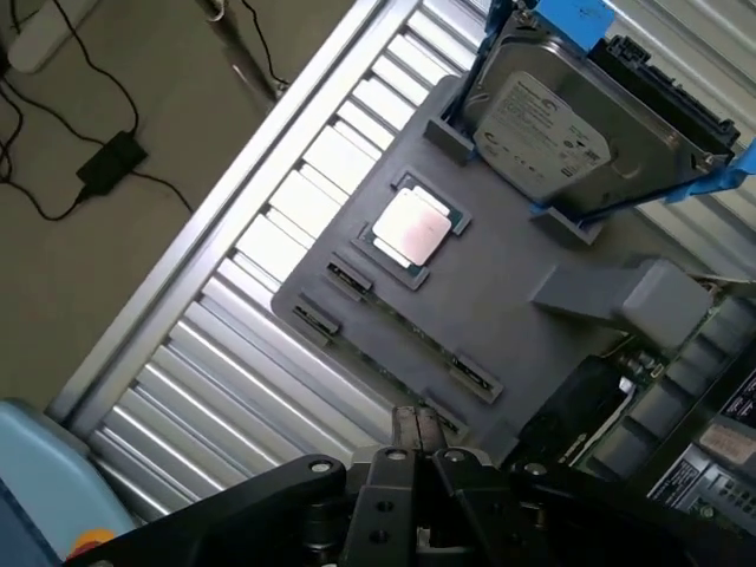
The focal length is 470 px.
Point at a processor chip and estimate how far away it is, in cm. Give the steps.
Pixel: (414, 225)
Edge pixels: (390, 257), (433, 198)
Size in pixels = √((433 − 390)² + (257 − 198)²) = 73 px
Real size ≈ 4.9 cm
Depth = focal length × real size ÷ size in pixels = 470 × 4.9 ÷ 73 = 31.5 cm
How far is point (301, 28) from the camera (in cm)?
117.3
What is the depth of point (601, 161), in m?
0.217
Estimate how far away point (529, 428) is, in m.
0.296
